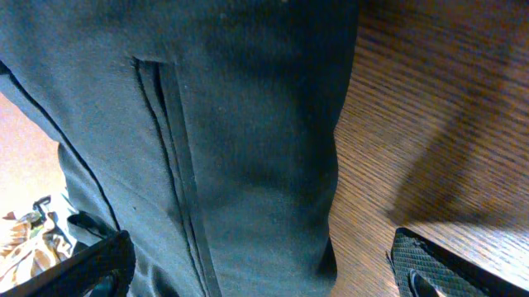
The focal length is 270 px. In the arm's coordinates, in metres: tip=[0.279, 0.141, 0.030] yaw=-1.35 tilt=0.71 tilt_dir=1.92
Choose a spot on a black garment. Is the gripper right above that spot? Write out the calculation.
Black garment: at (183, 91)
Going straight down, the gripper lands at: (262, 244)
Error right in the picture ≈ -0.014 m
Error up in the picture ≈ 0.056 m
Picture right, in the arm's axes = (cos(yaw), sin(yaw)) = (cos(-1.35), sin(-1.35)) = (0.219, -0.976)
Picture up, in the arm's axes = (-sin(yaw), cos(yaw)) = (0.976, 0.219)
Move = error right × picture right + error up × picture up = -0.014 × (0.219, -0.976) + 0.056 × (0.976, 0.219) = (0.052, 0.026) m
New position = tip + move = (0.279, 0.141) + (0.052, 0.026) = (0.331, 0.167) m
Distance to move = √(0.052² + 0.026²) = 0.058 m
Lined up (within 0.02 m)? 0.058 ≥ 0.02, so no
